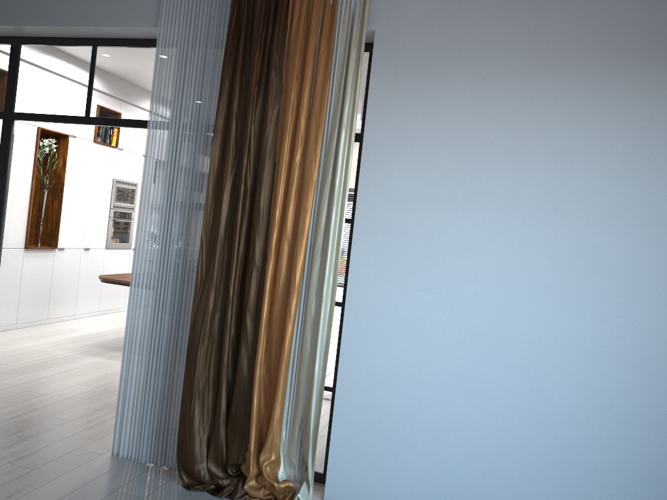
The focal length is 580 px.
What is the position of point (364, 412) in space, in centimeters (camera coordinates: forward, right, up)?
(325, 17, -100)

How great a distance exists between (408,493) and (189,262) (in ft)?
5.99

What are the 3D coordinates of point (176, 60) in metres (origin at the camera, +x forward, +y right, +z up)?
(3.57, -0.97, 1.08)

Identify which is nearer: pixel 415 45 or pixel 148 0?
pixel 415 45

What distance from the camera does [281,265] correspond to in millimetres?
3294

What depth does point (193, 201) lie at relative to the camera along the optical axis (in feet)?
11.6

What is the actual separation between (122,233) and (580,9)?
24.8 ft

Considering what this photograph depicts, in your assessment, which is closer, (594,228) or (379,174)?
(594,228)

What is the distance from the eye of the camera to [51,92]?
4.13 meters

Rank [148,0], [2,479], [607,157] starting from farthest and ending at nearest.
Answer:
[148,0] → [2,479] → [607,157]

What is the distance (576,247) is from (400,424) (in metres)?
1.34

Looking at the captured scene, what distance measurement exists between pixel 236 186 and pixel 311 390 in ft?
4.07

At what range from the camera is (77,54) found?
161 inches

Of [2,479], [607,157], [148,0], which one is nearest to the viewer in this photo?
[607,157]

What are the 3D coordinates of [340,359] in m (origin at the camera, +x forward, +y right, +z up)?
(3.29, 0.04, -0.71)

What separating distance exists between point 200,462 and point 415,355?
53.3 inches

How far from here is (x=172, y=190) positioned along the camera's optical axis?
11.7 ft

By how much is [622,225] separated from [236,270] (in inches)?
81.6

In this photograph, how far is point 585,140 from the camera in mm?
2978

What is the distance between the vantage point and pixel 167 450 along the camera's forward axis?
3502 millimetres

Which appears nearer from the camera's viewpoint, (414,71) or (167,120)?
(414,71)

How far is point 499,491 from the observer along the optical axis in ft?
9.99

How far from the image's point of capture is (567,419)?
297 centimetres
